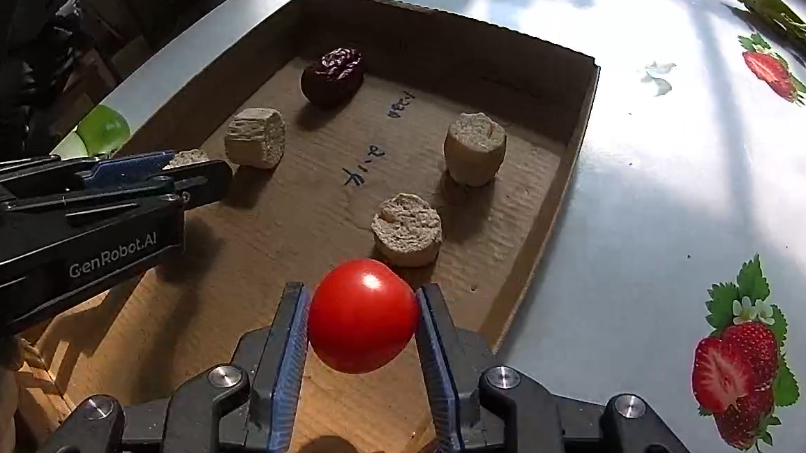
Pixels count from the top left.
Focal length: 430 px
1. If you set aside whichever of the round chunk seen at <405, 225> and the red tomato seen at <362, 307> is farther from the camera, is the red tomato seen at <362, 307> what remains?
yes
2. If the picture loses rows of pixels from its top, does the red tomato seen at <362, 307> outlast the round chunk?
yes
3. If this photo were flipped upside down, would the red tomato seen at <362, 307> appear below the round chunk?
no
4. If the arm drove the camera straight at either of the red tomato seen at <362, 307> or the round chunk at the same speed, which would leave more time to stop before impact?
the round chunk
